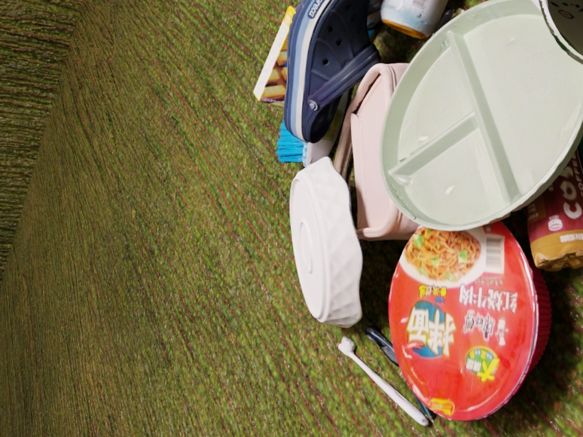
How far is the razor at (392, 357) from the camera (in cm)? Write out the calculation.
Opposite edges: (369, 325), (434, 418)
Real size across the view ≈ 12.5 cm
Size in the image = √((434 − 369)² + (418 − 325)²) = 113 px
Focal length ≈ 690 px
Distance = focal length × real size ÷ size in the image = 690 × 12.5 ÷ 113 = 76.3 cm
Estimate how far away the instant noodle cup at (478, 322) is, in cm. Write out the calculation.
Opposite edges: (468, 229), (468, 420)
Real size across the view ≈ 18.0 cm
Size in the image = 420 − 229 = 191 px
Distance = focal length × real size ÷ size in the image = 690 × 18.0 ÷ 191 = 65.0 cm
